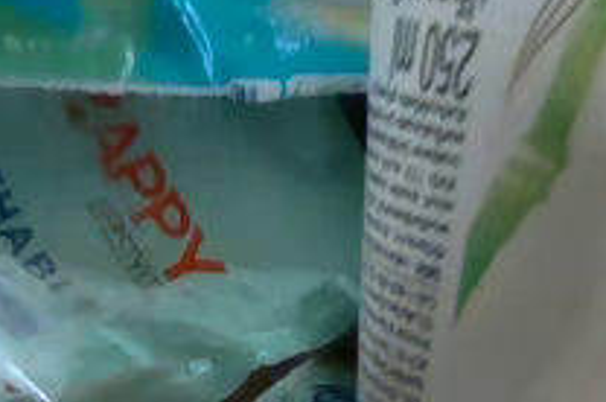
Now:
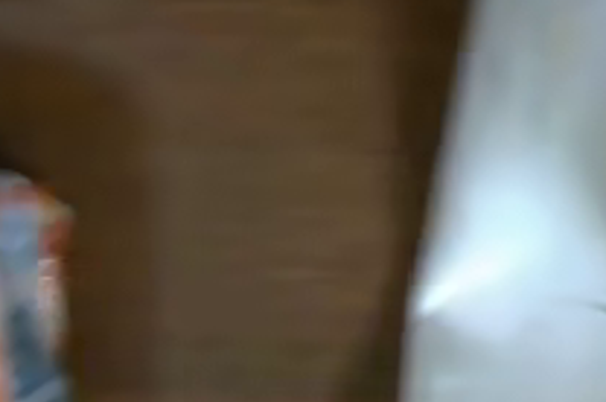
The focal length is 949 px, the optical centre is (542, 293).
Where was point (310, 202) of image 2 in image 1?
out of view
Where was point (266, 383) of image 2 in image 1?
out of view
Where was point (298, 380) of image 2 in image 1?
out of view
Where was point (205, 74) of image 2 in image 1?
out of view
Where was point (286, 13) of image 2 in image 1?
out of view
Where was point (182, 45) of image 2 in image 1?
out of view
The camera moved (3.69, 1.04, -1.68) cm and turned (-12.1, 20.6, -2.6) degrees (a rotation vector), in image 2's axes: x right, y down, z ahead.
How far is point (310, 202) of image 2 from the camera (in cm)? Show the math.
In image 1: out of view, so can't triangulate
Depth: about 15.8 cm
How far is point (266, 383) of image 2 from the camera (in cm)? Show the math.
In image 1: out of view, so can't triangulate
Depth: about 17.5 cm
